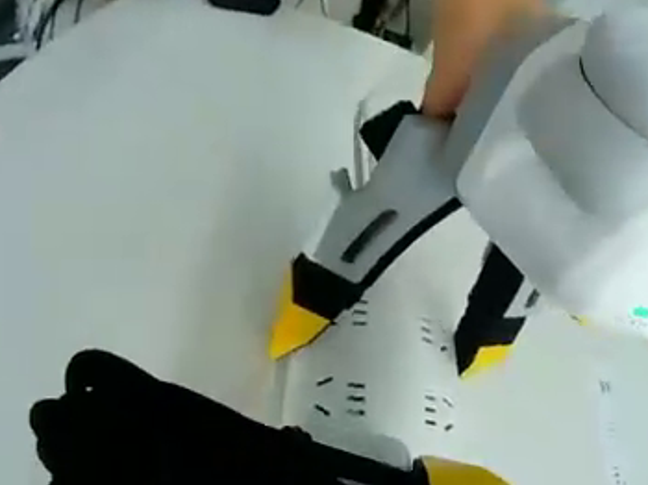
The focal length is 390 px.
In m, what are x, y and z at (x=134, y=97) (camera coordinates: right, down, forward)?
(-0.153, -0.121, 0.274)

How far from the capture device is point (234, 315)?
0.205m

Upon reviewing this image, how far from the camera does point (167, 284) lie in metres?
0.200

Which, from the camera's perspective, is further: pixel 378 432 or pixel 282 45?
pixel 282 45

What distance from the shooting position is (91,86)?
0.869ft

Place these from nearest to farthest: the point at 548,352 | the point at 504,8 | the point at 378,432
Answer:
the point at 504,8
the point at 378,432
the point at 548,352

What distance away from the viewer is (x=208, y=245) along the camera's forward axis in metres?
0.224

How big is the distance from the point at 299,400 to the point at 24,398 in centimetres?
13.8

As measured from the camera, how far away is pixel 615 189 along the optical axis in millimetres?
59

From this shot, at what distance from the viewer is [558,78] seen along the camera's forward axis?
0.067m

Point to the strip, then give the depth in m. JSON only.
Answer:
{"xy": [380, 389], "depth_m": 0.177}

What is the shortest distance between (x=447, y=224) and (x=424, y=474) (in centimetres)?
26.3

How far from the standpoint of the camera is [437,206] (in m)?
0.128

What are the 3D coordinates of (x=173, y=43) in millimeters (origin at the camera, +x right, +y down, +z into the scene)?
(-153, -204, 337)

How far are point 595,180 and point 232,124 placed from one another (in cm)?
27.5

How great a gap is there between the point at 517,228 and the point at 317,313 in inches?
3.88

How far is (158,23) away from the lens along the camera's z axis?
35.3cm

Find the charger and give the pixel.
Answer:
[178,450]

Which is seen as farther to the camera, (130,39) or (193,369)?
(130,39)
